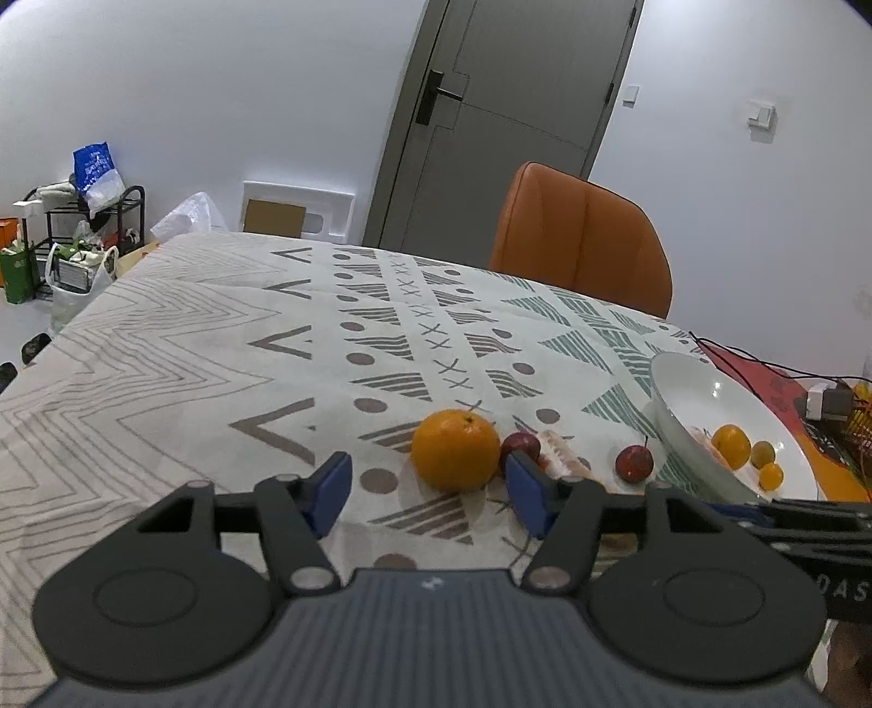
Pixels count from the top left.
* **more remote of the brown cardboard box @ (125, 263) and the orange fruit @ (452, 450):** the brown cardboard box
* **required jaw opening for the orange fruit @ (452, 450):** 4.3 centimeters
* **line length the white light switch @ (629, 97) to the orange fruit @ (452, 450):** 180.8 centimeters
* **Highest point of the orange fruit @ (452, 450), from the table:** 2.9 centimeters
